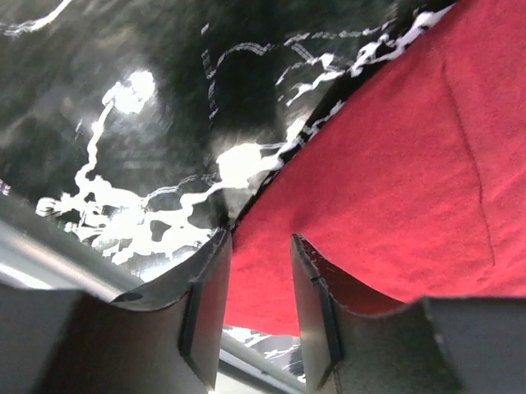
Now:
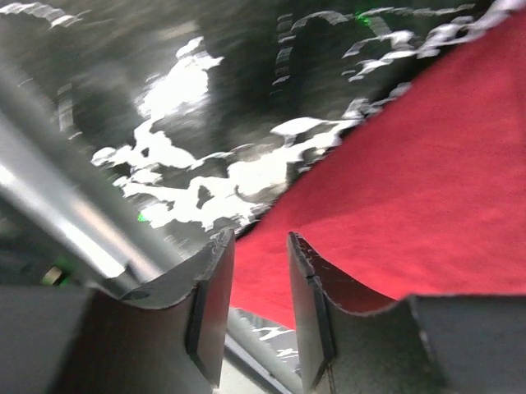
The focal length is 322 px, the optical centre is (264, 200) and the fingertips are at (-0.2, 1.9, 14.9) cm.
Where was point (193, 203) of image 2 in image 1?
[149, 237]
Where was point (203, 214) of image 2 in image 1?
[163, 246]
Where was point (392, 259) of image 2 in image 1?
[357, 260]
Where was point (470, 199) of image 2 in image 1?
[421, 197]
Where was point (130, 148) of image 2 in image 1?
[73, 196]
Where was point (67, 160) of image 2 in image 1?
[8, 214]
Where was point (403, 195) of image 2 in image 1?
[356, 203]
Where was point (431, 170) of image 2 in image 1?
[379, 177]
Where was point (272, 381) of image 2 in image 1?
[266, 379]
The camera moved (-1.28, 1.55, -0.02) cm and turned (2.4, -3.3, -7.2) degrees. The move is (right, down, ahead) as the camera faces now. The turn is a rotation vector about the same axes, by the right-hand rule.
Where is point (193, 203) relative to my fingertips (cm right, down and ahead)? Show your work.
Match in image 1: (149, 237)
Lens distortion: small
Corrected for the turn = (149, 237) rotated by (-2.4, 3.3, 7.2) degrees = (164, 236)
Disparity in y = 236 - 203 = 33 px
Pixels from centre = 236 - 200 = 36 px
Depth = (focal length * move down - pixels from centre * move ahead) / disparity = (322 * 1.55 - 36 * (-0.02)) / 33 = (499.1 - (-0.72)) / 33 = 499.82 / 33 = 15.1 cm
Right of the camera = (x - centre x) * depth / focal length = (193 - 264) * 15.1 / 322 = -3.3 cm
Down from the camera = (y - centre y) * depth / focal length = (203 - 200) * 15.1 / 322 = 0.1 cm
Offset = (right, down, depth) - fingertips = (-3.3, 0.1, 15.1) - (-0.2, 1.9, 14.9) = (-3.1, -1.8, 0.2) cm
Would the fingertips close on that exact spot? no
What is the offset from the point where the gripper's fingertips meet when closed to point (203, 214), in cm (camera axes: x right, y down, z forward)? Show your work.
Match in image 1: (163, 246)
Lens distortion: small
Corrected for the turn = (163, 246) rotated by (-2.4, 3.3, 7.2) degrees = (177, 247)
Disparity in y = 247 - 214 = 33 px
Pixels from centre = 247 - 200 = 47 px
Depth = (focal length * move down - pixels from centre * move ahead) / disparity = (322 * 1.55 - 47 * (-0.02)) / 33 = (499.1 - (-0.94)) / 33 = 500.04 / 33 = 15.2 cm
Right of the camera = (x - centre x) * depth / focal length = (203 - 264) * 15.2 / 322 = -2.9 cm
Down from the camera = (y - centre y) * depth / focal length = (214 - 200) * 15.2 / 322 = 0.7 cm
Offset = (right, down, depth) - fingertips = (-2.9, 0.7, 15.2) - (-0.2, 1.9, 14.9) = (-2.7, -1.2, 0.3) cm
Would the fingertips close on that exact spot? maybe
